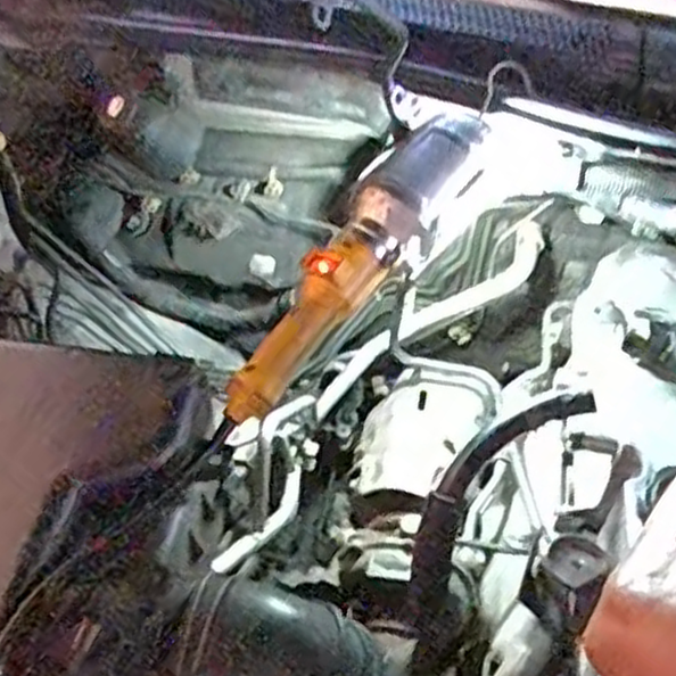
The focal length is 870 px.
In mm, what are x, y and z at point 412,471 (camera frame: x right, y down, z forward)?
(67, 119, 774)

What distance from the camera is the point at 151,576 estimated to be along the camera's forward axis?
1.712ft

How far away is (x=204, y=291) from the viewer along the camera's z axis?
3.430ft

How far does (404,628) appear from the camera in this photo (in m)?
0.626

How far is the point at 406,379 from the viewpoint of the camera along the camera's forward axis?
893mm

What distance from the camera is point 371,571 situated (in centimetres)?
68.4

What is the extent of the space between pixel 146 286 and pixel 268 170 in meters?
0.232

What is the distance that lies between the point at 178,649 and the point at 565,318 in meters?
0.548

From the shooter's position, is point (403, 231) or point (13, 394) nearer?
point (13, 394)

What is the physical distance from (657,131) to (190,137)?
45.5 cm

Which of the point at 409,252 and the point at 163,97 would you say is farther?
the point at 163,97

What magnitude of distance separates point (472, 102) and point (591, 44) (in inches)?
4.66

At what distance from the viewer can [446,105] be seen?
0.721m

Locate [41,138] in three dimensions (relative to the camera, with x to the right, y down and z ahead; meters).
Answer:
(-0.307, -0.207, 0.913)

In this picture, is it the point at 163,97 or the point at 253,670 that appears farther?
the point at 163,97

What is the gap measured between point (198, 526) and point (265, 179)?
1.349ft

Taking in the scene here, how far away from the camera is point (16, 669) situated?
1.567 feet

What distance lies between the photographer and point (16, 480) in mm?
558

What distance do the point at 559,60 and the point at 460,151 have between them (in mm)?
141

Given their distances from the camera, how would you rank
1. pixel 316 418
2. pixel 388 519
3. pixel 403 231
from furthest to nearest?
pixel 316 418, pixel 388 519, pixel 403 231

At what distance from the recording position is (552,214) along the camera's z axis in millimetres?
905

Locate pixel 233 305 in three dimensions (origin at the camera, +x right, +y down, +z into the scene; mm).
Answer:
(-127, -40, 1067)

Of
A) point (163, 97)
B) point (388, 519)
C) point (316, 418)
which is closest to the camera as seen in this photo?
point (388, 519)
